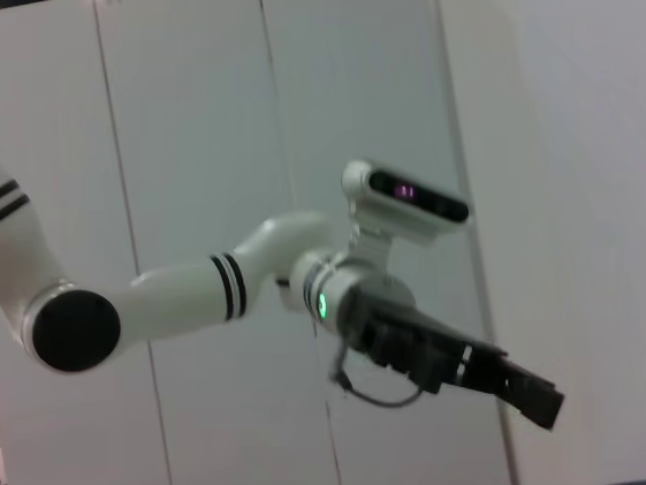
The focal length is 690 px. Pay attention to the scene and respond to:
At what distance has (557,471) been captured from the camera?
115.2 centimetres

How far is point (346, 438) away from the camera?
1.383 m

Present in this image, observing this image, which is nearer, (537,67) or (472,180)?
(537,67)

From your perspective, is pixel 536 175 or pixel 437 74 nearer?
pixel 536 175

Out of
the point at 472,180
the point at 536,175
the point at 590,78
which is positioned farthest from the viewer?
the point at 472,180

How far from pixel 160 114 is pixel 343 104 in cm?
37.6

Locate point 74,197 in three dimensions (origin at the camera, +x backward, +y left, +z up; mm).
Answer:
(-1435, 511, 92)

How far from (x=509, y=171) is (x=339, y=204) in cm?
37.7

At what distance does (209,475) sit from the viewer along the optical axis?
1411mm

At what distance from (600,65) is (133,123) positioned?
935mm

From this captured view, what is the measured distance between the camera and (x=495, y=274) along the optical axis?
4.272 ft

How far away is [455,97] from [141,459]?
959mm

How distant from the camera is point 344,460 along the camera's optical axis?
1383mm

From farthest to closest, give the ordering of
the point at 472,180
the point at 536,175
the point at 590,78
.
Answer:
1. the point at 472,180
2. the point at 536,175
3. the point at 590,78

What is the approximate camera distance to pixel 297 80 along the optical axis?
4.633 ft

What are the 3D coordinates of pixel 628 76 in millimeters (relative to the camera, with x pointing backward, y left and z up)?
(-780, -338, 184)

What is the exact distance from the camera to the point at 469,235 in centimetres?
138.5

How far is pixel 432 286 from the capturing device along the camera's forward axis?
1.389m

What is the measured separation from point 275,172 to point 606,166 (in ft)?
2.337

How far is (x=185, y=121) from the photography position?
142.4 centimetres

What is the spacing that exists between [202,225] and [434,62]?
570mm

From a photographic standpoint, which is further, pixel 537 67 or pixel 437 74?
pixel 437 74

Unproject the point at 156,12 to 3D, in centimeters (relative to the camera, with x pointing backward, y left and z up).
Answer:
(-142.5, 34.1, 47.1)
